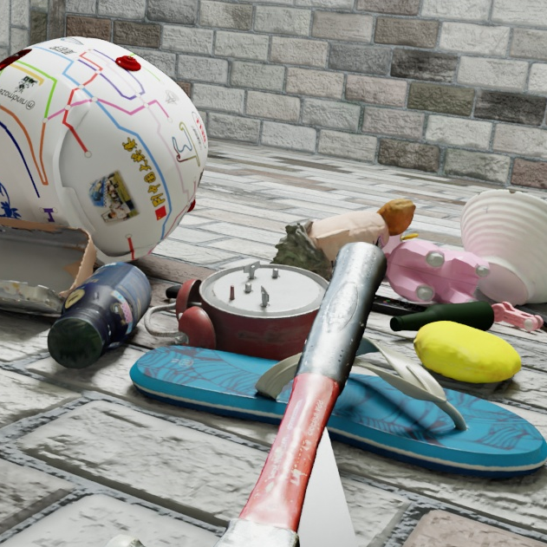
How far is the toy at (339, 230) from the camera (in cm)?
88.0
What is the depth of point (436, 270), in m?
0.875
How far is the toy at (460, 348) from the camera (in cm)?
68.4
